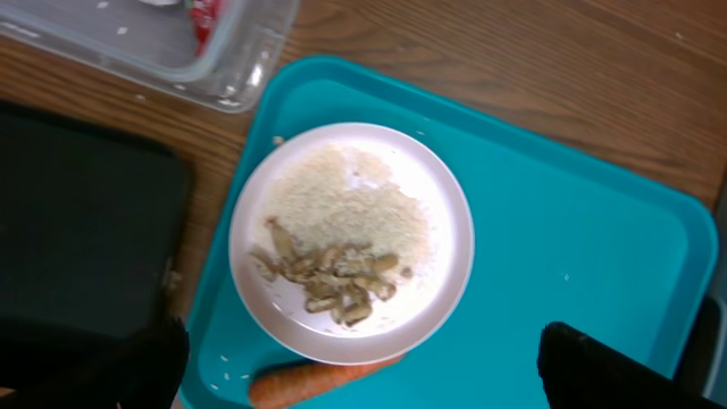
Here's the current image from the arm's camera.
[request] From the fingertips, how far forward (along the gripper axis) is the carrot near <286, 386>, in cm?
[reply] 12.3 cm along the approach axis.
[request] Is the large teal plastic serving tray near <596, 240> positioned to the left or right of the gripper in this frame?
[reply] Confirmed: right.
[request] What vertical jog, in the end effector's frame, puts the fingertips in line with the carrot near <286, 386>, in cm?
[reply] The TCP, moving up or down in gripper coordinates to center on the carrot near <286, 386>, needs to go 17.9 cm down.
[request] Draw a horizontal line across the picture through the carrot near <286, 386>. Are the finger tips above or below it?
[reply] In the picture, the finger tips are above the carrot near <286, 386>.
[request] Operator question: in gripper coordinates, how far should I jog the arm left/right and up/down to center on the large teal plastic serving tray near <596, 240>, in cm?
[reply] Move 20.7 cm right and 9.9 cm down.
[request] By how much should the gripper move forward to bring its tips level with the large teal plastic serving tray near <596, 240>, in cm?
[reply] Approximately 20.9 cm.
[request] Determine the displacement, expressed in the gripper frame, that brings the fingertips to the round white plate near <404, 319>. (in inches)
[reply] It's 1.3 in right, 5.8 in down and 6.4 in forward.
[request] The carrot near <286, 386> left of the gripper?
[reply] yes
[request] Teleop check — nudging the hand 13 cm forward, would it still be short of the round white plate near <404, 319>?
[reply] yes
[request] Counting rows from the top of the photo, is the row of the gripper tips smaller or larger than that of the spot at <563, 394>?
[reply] The row number is smaller for the gripper tips.
